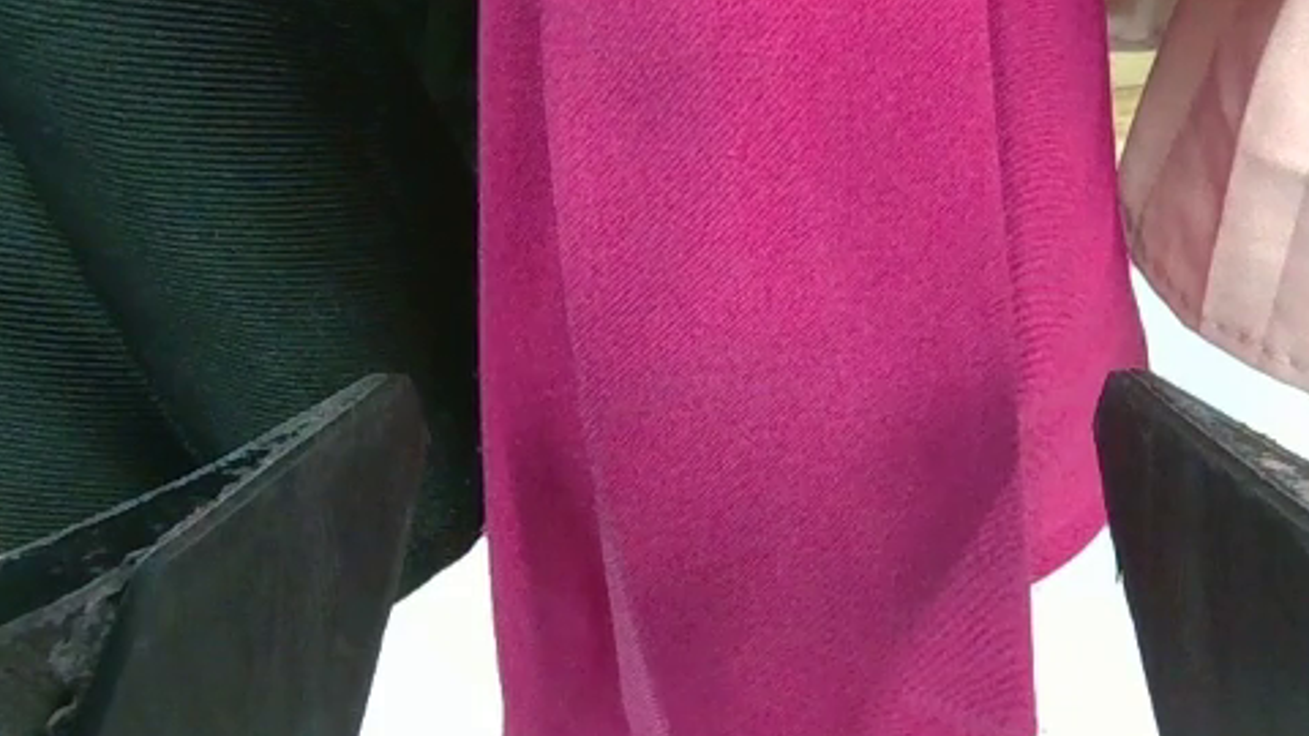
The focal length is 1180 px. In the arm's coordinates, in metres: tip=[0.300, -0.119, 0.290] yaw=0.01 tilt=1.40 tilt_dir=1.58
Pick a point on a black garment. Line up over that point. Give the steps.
Black garment: pixel (6, 1)
Spot straight below the gripper: (758, 399)
Offset right in the image ≈ -0.082 m
Offset up in the image ≈ 0.030 m
Image right, in the arm's axes = (cos(yaw), sin(yaw)) = (cos(0.01), sin(0.01)) = (1.000, 0.010)
Image up, in the arm's axes = (-sin(yaw), cos(yaw)) = (-0.010, 1.000)
Move = offset right * image right + offset up * image up = -0.082 * (1.000, 0.010) + 0.030 * (-0.010, 1.000) = (-0.082, 0.029) m
Target = tip + move = (0.300, -0.119) + (-0.082, 0.029) = (0.218, -0.090) m
Distance to move = sqrt((-0.082)^2 + 0.029^2) = 0.087 m
Lined up before moving (within 0.02 m)? 0.087 >= 0.02, so no
